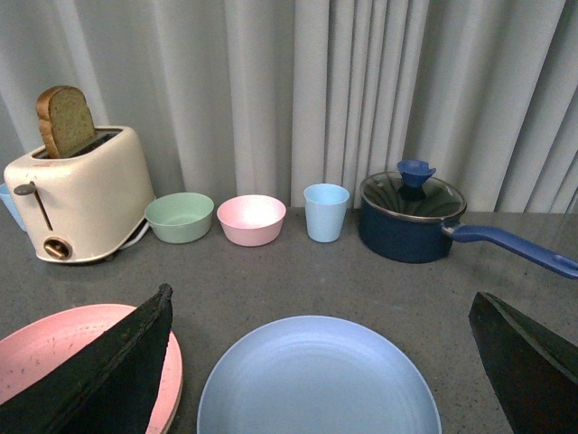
Query: gripper-frame offset to the pink plate at <47, 343>?
Result: 28.0 centimetres left; 24.9 centimetres down; 20.1 centimetres forward
